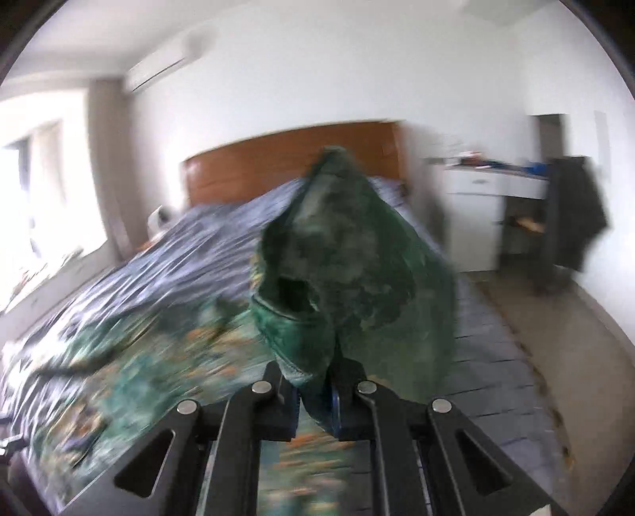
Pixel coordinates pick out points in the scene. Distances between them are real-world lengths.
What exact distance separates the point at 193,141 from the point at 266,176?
0.852m

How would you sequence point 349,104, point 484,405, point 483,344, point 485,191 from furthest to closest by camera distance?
1. point 349,104
2. point 485,191
3. point 483,344
4. point 484,405

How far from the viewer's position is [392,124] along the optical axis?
1.418m

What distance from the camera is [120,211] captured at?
1.795 m

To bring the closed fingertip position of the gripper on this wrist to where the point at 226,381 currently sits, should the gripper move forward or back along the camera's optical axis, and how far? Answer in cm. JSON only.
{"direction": "forward", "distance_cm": 19.5}

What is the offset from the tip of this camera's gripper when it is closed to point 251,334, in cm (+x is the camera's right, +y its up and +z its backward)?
(-11.2, -7.2, -28.8)

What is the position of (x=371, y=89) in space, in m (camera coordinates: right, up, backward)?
(0.431, 1.364, -1.386)

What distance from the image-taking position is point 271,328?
7.4 centimetres

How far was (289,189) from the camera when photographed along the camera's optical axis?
4.610ft

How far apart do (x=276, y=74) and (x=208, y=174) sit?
99.1cm

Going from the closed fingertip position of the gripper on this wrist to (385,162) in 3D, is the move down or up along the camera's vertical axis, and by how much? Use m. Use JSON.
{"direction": "up", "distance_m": 0.815}

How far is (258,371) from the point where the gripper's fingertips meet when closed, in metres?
0.249

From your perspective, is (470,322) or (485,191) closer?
(470,322)

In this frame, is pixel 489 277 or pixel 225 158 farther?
pixel 225 158

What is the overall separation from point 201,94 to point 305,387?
7.766 ft

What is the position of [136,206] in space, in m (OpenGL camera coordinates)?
(-1.851, 0.702, -2.006)

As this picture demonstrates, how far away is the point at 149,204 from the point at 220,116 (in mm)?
1242

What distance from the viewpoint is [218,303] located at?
1.736 feet

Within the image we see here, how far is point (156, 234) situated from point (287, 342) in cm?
240.0

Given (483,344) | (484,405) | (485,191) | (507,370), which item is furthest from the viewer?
(485,191)

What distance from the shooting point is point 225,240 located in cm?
111.6

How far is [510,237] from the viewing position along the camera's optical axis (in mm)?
1503

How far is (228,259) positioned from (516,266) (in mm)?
2001

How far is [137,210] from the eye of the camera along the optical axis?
2009mm

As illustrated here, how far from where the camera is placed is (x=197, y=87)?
1499 mm

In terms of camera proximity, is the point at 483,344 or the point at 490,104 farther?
the point at 490,104

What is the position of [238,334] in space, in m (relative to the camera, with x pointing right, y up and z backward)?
(-0.137, -0.111, -0.425)
